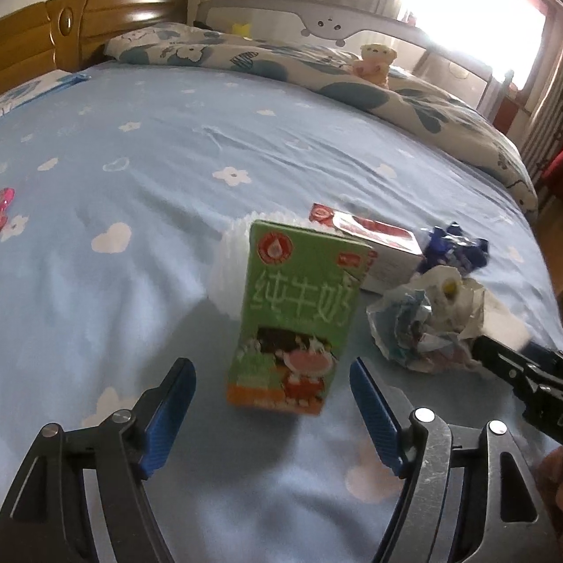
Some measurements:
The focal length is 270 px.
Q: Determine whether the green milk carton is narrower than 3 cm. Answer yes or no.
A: no
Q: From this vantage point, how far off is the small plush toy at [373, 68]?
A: ~64.1 cm
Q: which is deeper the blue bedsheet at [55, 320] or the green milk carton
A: the blue bedsheet
